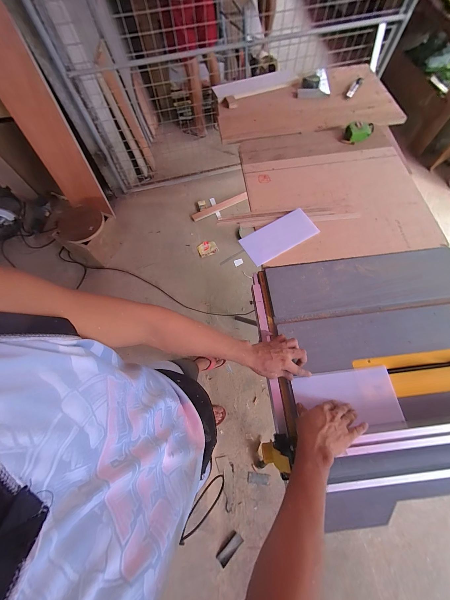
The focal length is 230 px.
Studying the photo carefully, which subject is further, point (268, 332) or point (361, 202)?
point (361, 202)

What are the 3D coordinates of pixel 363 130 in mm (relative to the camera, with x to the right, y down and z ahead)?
(519, -636, 854)

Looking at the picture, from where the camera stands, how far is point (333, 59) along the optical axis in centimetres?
132.2

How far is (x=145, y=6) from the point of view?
0.989 metres

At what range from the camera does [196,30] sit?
1099mm

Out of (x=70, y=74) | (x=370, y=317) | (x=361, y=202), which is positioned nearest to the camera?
(x=370, y=317)

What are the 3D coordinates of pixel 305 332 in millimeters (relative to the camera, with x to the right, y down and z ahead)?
(213, 86, 606)

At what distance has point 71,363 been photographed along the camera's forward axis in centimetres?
20.9

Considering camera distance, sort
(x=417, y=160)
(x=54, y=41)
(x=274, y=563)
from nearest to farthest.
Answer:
(x=274, y=563) < (x=54, y=41) < (x=417, y=160)

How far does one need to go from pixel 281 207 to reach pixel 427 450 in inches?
28.44

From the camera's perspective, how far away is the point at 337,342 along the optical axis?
1.952 ft

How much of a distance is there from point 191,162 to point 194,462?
6.791ft

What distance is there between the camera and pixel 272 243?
701 mm

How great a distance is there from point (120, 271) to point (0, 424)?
5.074 feet

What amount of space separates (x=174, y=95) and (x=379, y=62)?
4.618 ft

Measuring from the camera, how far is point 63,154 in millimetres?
1377

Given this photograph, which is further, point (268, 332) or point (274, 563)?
point (268, 332)

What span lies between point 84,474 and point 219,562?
55.43 inches

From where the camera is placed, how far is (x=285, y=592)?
24.9 centimetres

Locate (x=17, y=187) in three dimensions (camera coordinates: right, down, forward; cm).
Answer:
(-148.0, -80.3, 162.4)

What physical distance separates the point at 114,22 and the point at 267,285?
4.546 feet

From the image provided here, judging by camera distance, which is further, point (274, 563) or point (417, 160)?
point (417, 160)

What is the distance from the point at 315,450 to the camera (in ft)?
1.241
